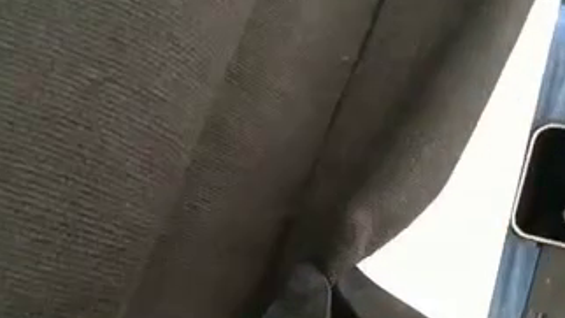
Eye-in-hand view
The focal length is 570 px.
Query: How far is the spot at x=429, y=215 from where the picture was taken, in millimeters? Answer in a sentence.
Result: From the viewpoint of this photo, the spot at x=429, y=215 is 164 millimeters away.
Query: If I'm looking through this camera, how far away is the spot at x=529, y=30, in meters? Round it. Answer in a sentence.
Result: The distance from the camera to the spot at x=529, y=30 is 0.20 meters.
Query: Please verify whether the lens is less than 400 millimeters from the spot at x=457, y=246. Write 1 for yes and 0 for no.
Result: 1
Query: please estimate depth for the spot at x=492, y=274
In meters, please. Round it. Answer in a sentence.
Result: Along the camera's viewing axis, the spot at x=492, y=274 is 0.21 meters out.
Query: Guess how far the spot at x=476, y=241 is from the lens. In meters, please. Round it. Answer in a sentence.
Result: In this image, the depth of the spot at x=476, y=241 is roughly 0.19 meters.
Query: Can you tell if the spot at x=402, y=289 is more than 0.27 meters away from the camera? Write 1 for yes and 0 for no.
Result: 0
